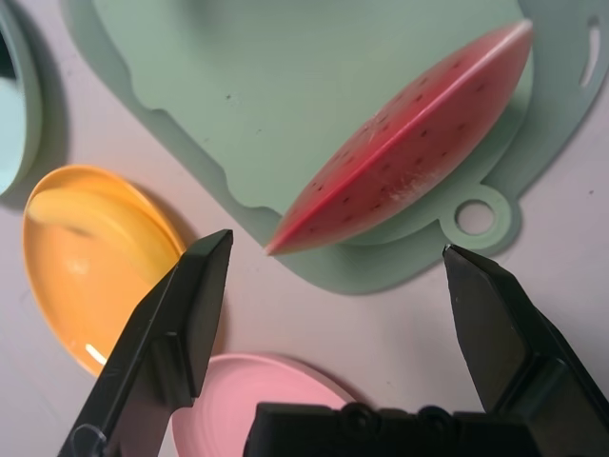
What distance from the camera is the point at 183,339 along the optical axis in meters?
0.08

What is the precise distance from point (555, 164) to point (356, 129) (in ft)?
0.33

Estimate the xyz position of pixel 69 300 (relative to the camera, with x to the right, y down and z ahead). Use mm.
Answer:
(-220, 65, 349)

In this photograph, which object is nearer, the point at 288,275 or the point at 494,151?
the point at 494,151

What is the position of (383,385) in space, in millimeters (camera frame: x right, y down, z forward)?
(53, 104, 252)

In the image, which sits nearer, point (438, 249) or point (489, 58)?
point (489, 58)

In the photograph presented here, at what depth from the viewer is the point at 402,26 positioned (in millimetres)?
191

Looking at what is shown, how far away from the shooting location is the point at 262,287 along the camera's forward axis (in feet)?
0.89

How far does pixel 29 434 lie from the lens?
0.47m

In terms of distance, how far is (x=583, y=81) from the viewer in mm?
167

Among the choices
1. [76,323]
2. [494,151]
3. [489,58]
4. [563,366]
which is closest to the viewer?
[563,366]

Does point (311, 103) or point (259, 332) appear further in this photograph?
point (259, 332)

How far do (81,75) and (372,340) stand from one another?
0.970 ft

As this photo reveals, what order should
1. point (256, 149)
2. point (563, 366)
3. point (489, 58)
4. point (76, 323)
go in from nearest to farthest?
point (563, 366) < point (489, 58) < point (256, 149) < point (76, 323)

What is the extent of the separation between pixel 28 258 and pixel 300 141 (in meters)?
0.28

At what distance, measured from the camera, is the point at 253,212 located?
0.848 ft

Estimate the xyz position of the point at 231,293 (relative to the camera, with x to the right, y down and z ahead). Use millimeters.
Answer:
(-55, 48, 286)

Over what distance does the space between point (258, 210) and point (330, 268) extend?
6.2 centimetres

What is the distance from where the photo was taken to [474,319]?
102 millimetres

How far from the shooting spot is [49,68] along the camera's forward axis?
304 mm

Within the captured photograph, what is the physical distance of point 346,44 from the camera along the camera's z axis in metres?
0.20
